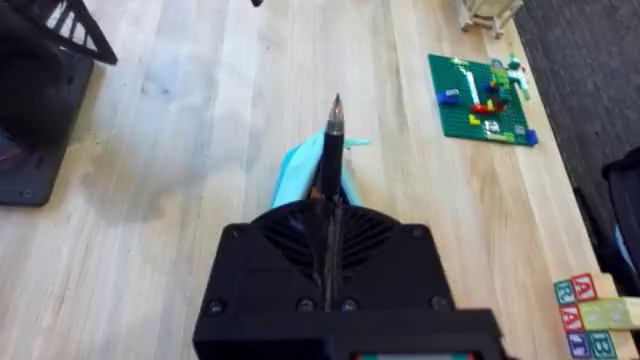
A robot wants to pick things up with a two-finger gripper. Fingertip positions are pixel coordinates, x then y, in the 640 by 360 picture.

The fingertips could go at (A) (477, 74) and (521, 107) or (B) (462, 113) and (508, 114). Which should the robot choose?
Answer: A

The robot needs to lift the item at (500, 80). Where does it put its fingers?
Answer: [[476, 79], [524, 102]]

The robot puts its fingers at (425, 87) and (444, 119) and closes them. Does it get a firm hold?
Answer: No

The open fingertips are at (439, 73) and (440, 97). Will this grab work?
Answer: No

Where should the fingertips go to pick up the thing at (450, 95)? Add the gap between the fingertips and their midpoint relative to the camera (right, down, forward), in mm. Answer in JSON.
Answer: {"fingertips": [[443, 87], [450, 115]], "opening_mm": 55, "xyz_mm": [194, -116, 579]}

